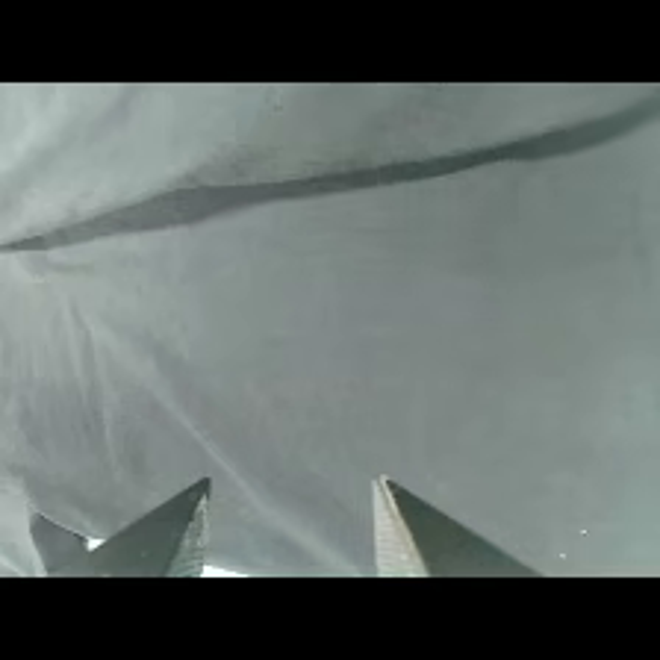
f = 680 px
In this picture, how far from the camera is point column 646, row 478? Round it. Answer in a sentence.
Answer: I'd say 22 centimeters.
Give the 3D distance separating point column 128, row 493 and point column 201, row 396. Round it. Tell me briefly.
Answer: About 12 centimeters apart.
Estimate how far from the lens point column 340, row 484 is. Round it. Tell me briefly.
Answer: Around 32 centimeters.
Are the camera and point column 493, row 540 more than 50 centimeters apart? Return a boolean.
Answer: False
